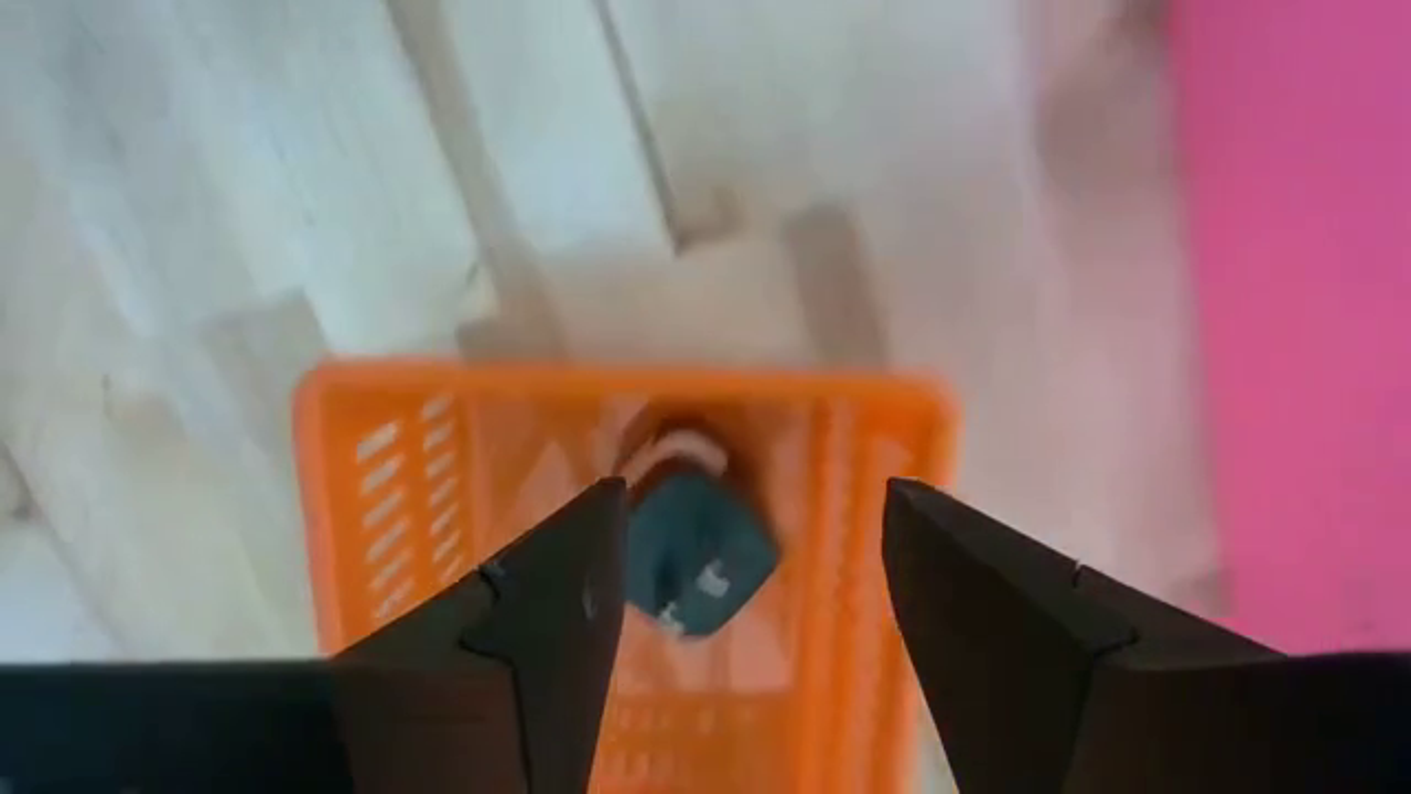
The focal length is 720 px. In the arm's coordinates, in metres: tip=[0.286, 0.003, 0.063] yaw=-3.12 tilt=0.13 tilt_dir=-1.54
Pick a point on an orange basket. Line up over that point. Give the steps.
Orange basket: pixel (453, 448)
Spot straight below the gripper: (745, 403)
Gap right in the image ≈ -0.069 m
Gap up in the image ≈ -0.009 m
Image right, in the arm's axes = (cos(yaw), sin(yaw)) = (cos(-3.12), sin(-3.12)) = (-1.000, -0.022)
Image up, in the arm's axes = (-sin(yaw), cos(yaw)) = (0.022, -1.000)
Move = gap right × image right + gap up × image up = -0.069 × (-1.000, -0.022) + (-0.009) × (0.022, -1.000) = (0.069, 0.011) m
Goal = tip + move = (0.286, 0.003) + (0.069, 0.011) = (0.355, 0.014) m
Distance to move = √(0.069² + 0.011²) = 0.070 m
Lined up before the move (within 0.02 m)? 0.070 ≥ 0.02, so no
